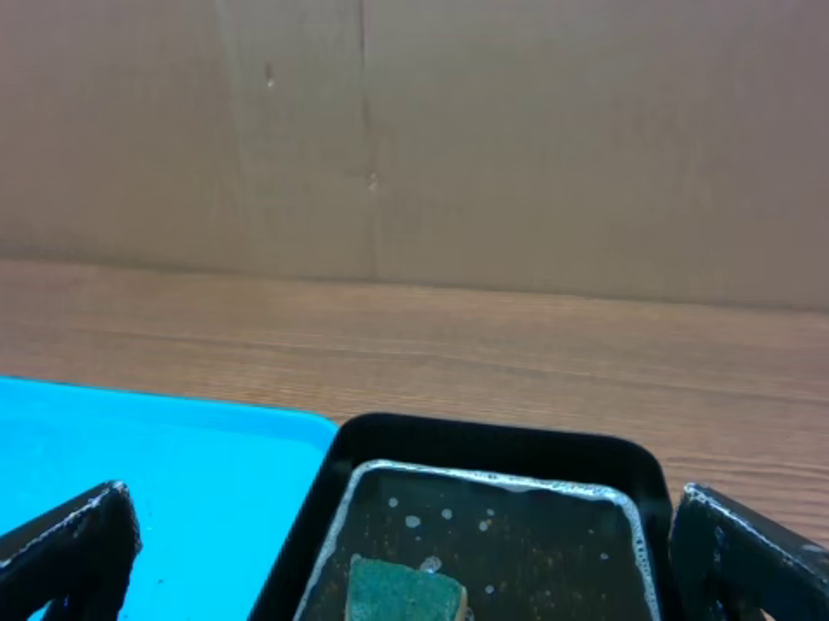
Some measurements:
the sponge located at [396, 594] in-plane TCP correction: Left 0 cm, down 15 cm.
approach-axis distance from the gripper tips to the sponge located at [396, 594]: 10 cm.
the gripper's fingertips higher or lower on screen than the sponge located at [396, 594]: Higher.
